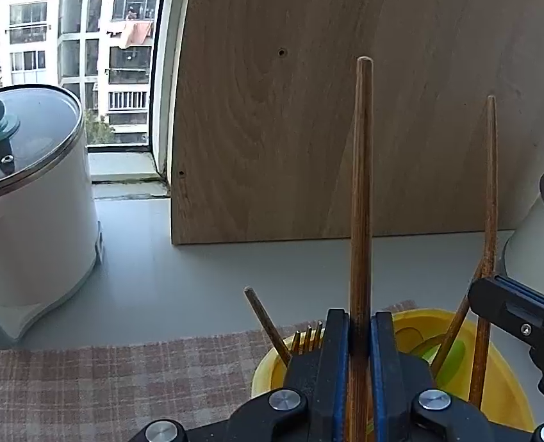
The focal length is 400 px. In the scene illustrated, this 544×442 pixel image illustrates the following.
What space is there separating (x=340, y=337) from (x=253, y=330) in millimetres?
258

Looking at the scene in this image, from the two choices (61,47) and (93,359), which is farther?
(61,47)

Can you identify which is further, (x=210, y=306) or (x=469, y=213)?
(x=469, y=213)

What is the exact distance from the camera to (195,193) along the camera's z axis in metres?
0.385

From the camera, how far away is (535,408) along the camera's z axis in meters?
0.307

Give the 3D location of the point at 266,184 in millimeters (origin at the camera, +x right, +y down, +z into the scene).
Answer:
(-6, -37, 399)

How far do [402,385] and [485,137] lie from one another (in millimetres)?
441

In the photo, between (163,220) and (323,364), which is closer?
(323,364)

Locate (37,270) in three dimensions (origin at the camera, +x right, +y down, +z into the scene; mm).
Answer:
(-194, 38, 279)

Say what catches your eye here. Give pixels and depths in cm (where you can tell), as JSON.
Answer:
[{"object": "dark wooden chopstick", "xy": [362, 177]}, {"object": "green utensil", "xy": [453, 355]}, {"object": "yellow holder", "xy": [509, 395], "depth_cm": 17.9}]

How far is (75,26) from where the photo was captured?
14.49 inches

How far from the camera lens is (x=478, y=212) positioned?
1.651 ft

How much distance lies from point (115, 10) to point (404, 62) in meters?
0.317

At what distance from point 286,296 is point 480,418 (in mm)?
326

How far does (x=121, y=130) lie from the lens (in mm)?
469

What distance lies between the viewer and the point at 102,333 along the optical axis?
320mm

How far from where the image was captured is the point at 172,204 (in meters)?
0.385

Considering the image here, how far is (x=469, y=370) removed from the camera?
8.33 inches
